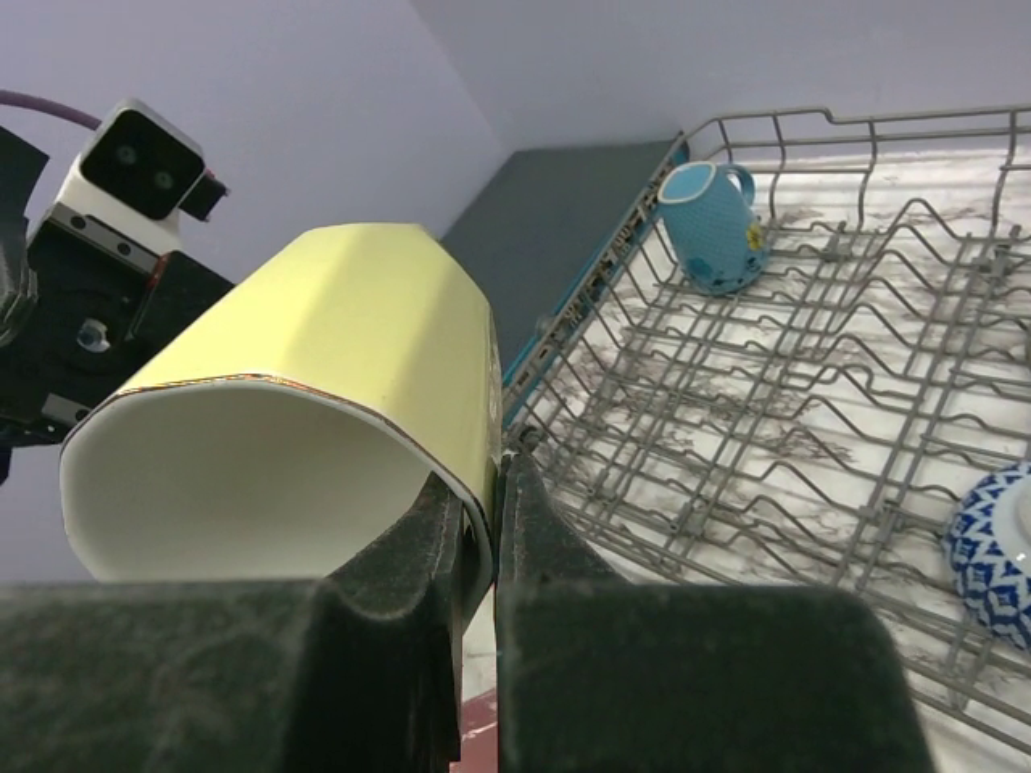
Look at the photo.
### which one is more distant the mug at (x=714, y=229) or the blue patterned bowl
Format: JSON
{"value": "mug"}

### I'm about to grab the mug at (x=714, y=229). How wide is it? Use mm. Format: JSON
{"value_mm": 79}

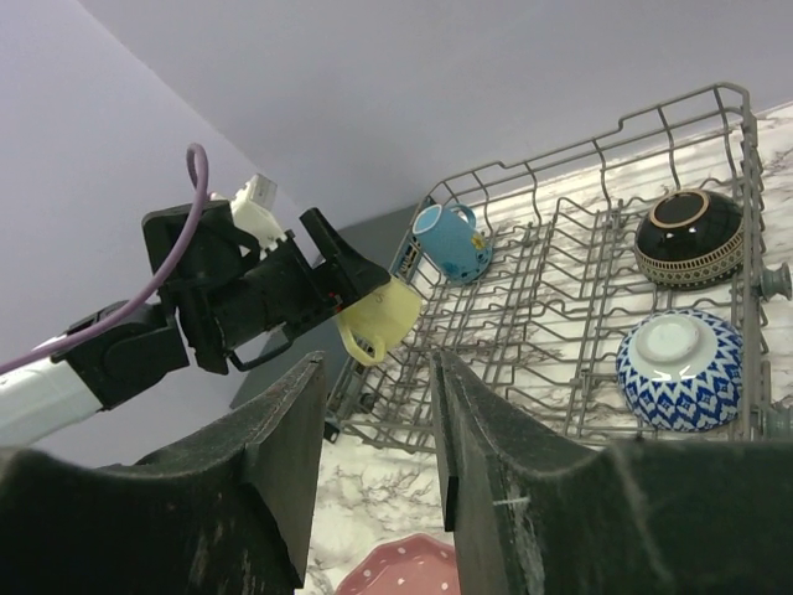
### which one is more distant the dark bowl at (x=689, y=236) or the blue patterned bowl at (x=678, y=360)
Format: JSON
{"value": "dark bowl"}

